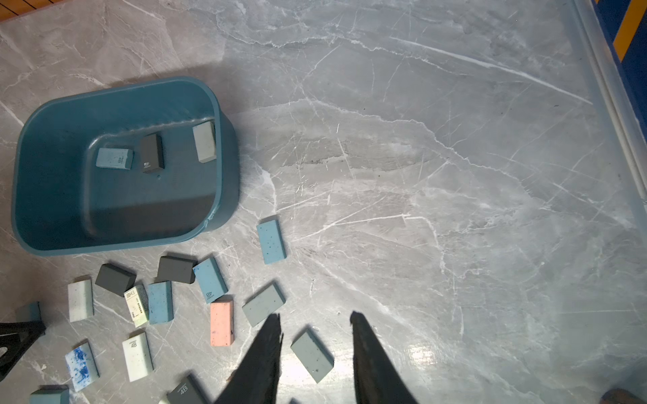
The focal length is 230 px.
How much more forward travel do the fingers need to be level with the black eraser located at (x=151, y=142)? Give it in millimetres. 232mm more.
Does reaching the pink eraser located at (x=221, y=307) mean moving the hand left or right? My answer: left.
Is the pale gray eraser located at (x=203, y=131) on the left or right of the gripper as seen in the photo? left
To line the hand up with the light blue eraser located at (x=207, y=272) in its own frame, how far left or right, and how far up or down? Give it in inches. Move the gripper 5.2in left and 4.2in down.
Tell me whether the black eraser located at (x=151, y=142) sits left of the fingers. yes
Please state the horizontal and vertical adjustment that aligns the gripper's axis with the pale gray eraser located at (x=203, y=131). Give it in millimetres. Go 147mm left and 29mm up.
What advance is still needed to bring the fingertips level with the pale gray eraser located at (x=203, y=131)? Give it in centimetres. 23.1cm from the fingertips.
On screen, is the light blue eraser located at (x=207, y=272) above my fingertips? Yes.
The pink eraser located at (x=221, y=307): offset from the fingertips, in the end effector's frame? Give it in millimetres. It's 112mm left, 137mm down and 119mm forward in the gripper's frame.
